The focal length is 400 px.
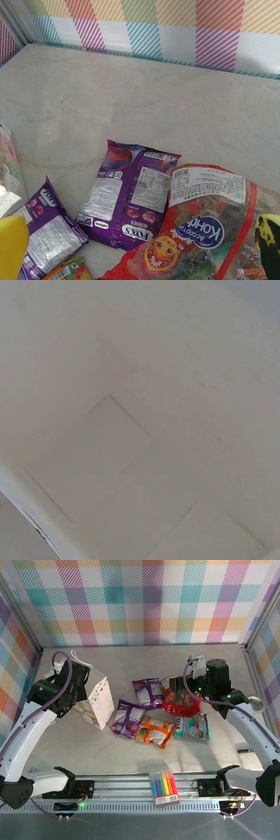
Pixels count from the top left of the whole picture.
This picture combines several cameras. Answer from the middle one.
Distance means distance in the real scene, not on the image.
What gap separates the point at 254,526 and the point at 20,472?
0.22 m

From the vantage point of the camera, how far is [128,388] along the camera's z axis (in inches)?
14.61

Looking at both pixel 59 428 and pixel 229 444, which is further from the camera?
pixel 59 428

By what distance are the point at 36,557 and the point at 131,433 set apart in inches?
5.83

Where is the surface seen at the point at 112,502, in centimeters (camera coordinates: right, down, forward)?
(-2.6, 7.8, 36.7)

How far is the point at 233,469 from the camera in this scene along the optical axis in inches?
12.77

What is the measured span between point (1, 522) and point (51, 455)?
3.12 inches

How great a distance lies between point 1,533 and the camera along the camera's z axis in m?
0.35

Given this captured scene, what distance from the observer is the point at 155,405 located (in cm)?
35.6

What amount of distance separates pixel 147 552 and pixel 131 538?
0.02 meters

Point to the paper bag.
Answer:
(8, 486)

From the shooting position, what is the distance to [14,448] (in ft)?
1.13

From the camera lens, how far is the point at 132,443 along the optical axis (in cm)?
38.9

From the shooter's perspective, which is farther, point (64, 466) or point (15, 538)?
point (64, 466)

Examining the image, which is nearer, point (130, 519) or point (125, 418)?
point (130, 519)

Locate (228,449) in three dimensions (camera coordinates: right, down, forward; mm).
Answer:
(67, 23, 312)

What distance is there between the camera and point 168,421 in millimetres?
357

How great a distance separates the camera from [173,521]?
0.36 m
